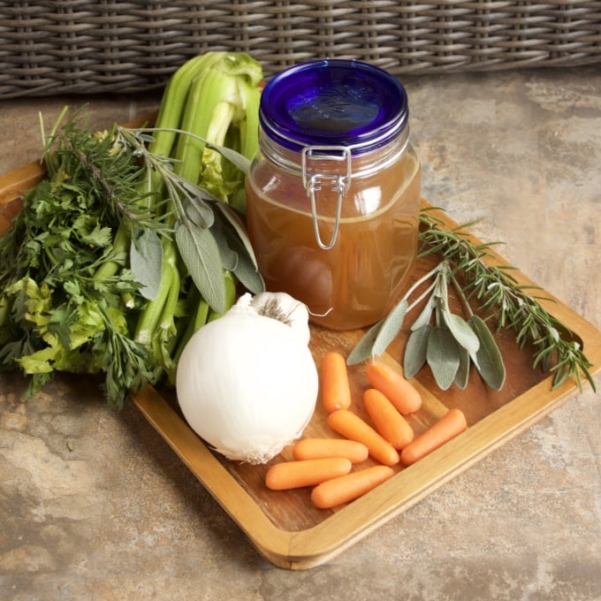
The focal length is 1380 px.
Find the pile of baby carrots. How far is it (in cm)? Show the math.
Position in the image: (361, 436)
Edges: (272, 489), (421, 397)
Size in pixels = sqrt((421 - 272)^2 + (489 - 397)^2) = 175 px
Actual size ≈ 11.2 cm
Distance = focal length * actual size / size in pixels = 1380 * 11.2 / 175 = 88.3 cm
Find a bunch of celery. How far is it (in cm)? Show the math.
Position in the image: (197, 201)
Edges: (171, 378), (218, 52)
Size in pixels = sqrt((218 - 171)^2 + (378 - 52)^2) = 329 px
Actual size ≈ 22.9 cm
Distance = focal length * actual size / size in pixels = 1380 * 22.9 / 329 = 96.1 cm
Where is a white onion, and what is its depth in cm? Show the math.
Position in the image: (247, 384)
Edges: (238, 301), (257, 462)
Size in pixels = sqrt((257 - 238)^2 + (462 - 301)^2) = 162 px
Actual size ≈ 10.1 cm
Distance = focal length * actual size / size in pixels = 1380 * 10.1 / 162 = 86.0 cm
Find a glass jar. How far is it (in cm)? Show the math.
Position in the image: (336, 192)
Edges: (328, 59), (341, 327)
Size in pixels = sqrt((341 - 328)^2 + (327 - 59)^2) = 268 px
Actual size ≈ 17.4 cm
Distance = focal length * actual size / size in pixels = 1380 * 17.4 / 268 = 89.6 cm
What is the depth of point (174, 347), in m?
0.933
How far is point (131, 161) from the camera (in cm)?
96.0
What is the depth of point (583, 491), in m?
0.877
